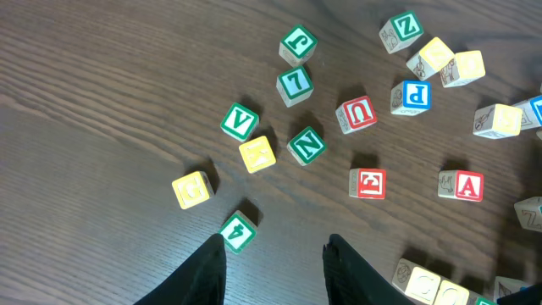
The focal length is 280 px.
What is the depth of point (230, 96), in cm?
31.7
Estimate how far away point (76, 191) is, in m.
0.301
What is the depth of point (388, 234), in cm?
30.7
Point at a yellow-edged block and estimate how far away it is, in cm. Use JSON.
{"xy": [257, 152], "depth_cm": 28.1}
